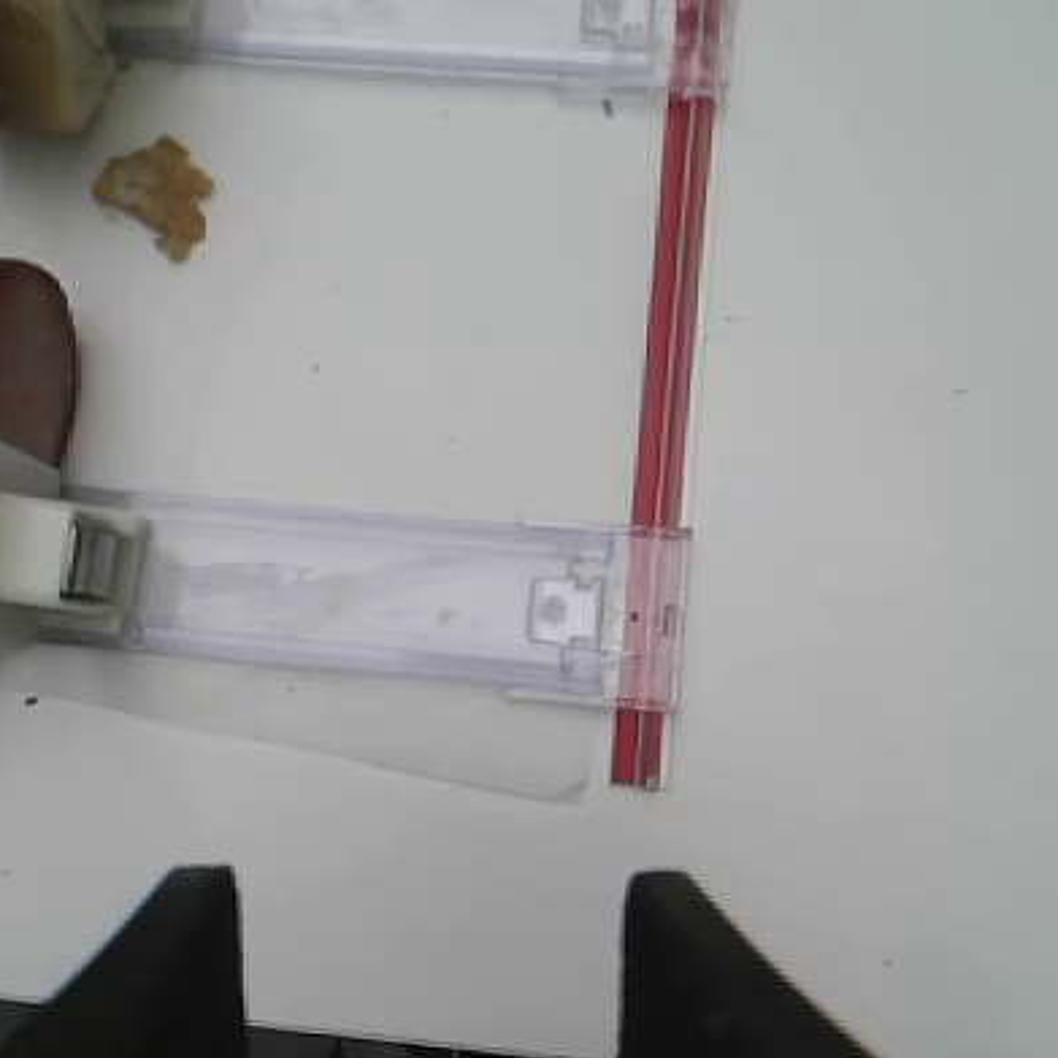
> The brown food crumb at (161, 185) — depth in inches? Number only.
11.4
